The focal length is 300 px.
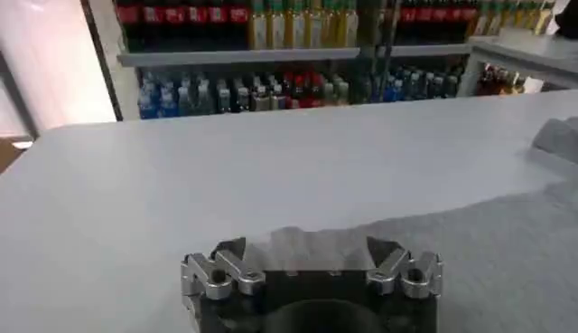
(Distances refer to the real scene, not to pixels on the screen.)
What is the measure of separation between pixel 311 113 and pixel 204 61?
30.17 inches

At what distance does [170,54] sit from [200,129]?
2.541ft

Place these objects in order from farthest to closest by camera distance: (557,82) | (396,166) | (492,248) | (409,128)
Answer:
1. (557,82)
2. (409,128)
3. (396,166)
4. (492,248)

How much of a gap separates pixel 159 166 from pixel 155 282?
0.152 m

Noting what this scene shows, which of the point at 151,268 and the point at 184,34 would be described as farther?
the point at 184,34

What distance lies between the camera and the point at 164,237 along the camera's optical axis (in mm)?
235

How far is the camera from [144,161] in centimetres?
32.5

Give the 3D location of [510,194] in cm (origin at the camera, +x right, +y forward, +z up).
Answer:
(22.1, 29.5, -2.4)

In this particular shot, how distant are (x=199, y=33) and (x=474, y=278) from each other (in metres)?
1.108

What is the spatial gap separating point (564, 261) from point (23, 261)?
399 millimetres

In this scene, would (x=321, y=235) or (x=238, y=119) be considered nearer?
(x=321, y=235)

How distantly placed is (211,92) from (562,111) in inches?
41.20

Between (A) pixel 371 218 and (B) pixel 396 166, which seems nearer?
(A) pixel 371 218

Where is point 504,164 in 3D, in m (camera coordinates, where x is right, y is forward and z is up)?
(0.249, 0.344, 0.007)

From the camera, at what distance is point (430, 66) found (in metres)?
1.503

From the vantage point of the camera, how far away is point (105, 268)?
0.209m

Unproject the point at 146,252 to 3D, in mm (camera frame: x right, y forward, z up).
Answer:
(-107, 222, -61)

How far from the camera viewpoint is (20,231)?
23.6 cm

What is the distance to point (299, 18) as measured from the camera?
1.093 metres

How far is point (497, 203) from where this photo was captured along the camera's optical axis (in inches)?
11.17

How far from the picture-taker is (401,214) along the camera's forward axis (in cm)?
26.5

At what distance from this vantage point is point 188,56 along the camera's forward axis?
1036 millimetres

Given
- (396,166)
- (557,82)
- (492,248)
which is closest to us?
(492,248)
